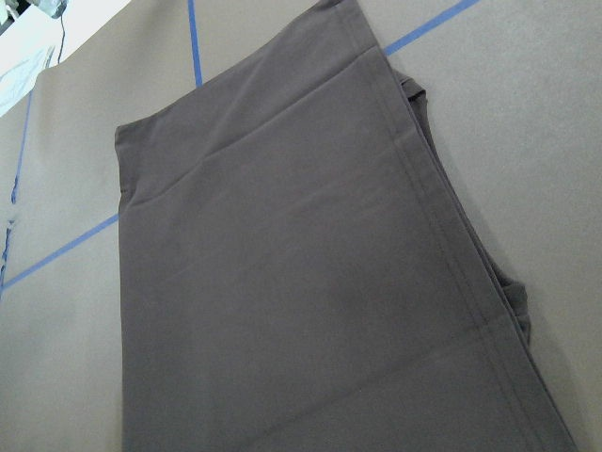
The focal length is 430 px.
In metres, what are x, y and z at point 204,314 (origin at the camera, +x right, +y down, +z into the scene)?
(-0.088, 0.081, 0.392)

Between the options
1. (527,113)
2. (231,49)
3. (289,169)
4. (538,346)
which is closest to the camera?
(538,346)

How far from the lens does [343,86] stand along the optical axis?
0.395m

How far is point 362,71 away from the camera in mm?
389

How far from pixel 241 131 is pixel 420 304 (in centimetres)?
26.2

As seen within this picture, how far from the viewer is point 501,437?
0.243 metres

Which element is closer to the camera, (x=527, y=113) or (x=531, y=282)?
(x=531, y=282)

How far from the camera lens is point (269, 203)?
396 millimetres

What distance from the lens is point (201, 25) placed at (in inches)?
22.26

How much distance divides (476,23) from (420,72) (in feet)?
0.182

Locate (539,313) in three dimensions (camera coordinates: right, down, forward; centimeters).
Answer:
(13.9, 5.2, 25.5)

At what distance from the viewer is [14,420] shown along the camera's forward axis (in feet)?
1.617

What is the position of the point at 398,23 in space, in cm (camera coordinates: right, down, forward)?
(8.6, -18.1, 39.0)

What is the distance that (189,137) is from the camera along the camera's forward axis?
49.6 cm

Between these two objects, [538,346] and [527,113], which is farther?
[527,113]

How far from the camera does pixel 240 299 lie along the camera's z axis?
0.376m

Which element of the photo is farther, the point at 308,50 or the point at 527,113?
the point at 308,50

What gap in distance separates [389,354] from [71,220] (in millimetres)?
469

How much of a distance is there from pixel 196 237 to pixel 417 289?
23.1cm

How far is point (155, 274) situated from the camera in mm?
445

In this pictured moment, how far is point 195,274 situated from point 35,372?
257mm

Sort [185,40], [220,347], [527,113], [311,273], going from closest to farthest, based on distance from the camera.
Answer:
[527,113] → [311,273] → [220,347] → [185,40]

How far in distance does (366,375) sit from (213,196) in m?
0.237
